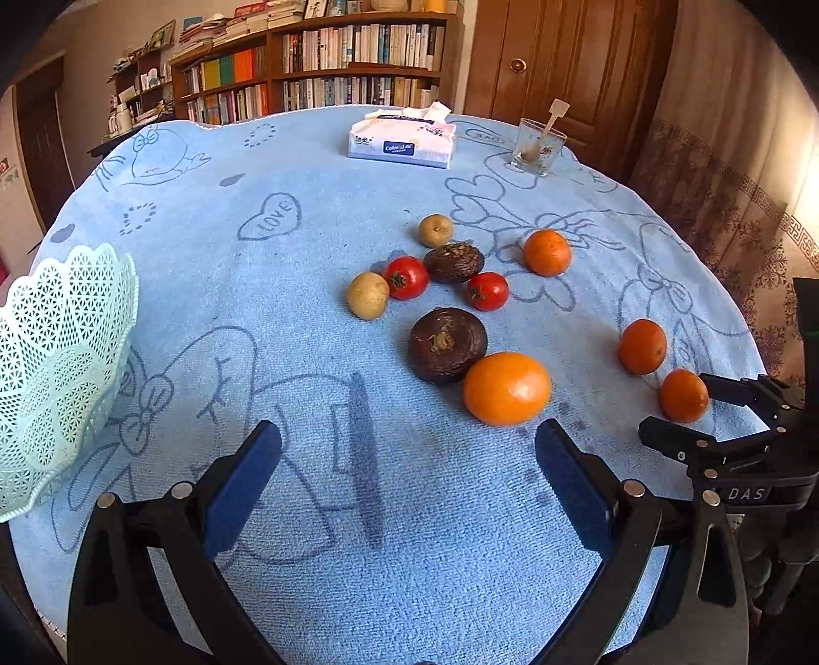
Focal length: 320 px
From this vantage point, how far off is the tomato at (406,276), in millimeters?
189 mm

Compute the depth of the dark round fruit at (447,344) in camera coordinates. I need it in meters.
0.159 m

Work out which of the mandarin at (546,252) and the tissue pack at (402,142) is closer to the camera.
the mandarin

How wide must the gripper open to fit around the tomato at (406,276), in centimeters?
2.6 cm

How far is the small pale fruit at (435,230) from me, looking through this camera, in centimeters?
22.8 cm

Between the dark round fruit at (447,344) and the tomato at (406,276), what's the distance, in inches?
2.1 in

